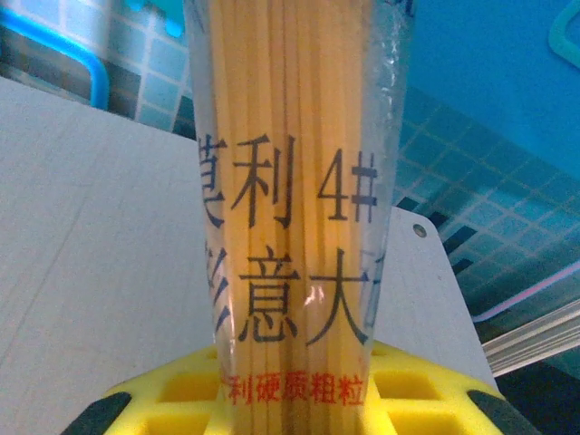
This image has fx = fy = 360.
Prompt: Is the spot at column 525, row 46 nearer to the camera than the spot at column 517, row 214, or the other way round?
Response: spot at column 525, row 46

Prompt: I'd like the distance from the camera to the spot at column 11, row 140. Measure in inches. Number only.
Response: 6.7

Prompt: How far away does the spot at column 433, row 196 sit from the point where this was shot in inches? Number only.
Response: 15.7

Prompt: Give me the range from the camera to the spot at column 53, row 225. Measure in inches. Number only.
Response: 6.0

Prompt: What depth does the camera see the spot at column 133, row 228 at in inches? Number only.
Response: 6.6

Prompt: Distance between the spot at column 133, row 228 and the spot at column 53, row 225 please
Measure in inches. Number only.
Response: 1.3

